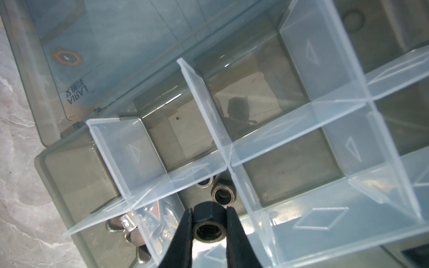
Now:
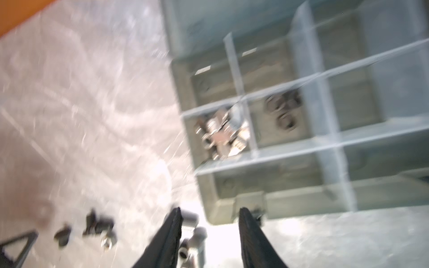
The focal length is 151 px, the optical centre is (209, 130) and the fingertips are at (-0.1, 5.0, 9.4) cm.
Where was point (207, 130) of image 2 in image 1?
[125, 227]
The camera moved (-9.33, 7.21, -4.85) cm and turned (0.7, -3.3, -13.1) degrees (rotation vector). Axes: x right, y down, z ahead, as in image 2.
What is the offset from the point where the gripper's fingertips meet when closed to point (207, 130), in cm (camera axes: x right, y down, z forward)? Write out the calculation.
In image 1: (125, 227)
Lens distortion: small
Corrected for the turn = (125, 227) rotated by (-0.7, 3.3, 13.1) degrees = (116, 206)
Parallax in x = 116 − 207 = -91 px
Pixels from centre = 116 − 209 = -93 px
Depth = (focal length × move right − pixels from centre × move ahead) ÷ parallax = (151 × (-9.33) − (-93) × (-4.85)) ÷ (-91) = (-1408.83 − 451.05) ÷ (-91) = -1859.88 ÷ (-91) = 20.4 cm
Right of the camera = (x − centre x) × depth ÷ focal length = (207 − 209) × 20.4 ÷ 151 = -0.3 cm
Down from the camera = (y − centre y) × depth ÷ focal length = (130 − 130) × 20.4 ÷ 151 = 0.0 cm
Offset = (right, down, depth) − fingertips = (-0.3, 0.0, 20.4) − (-0.1, 5.0, 9.4) = (-0.2, -5.0, 11.0) cm
Between the fingers? no
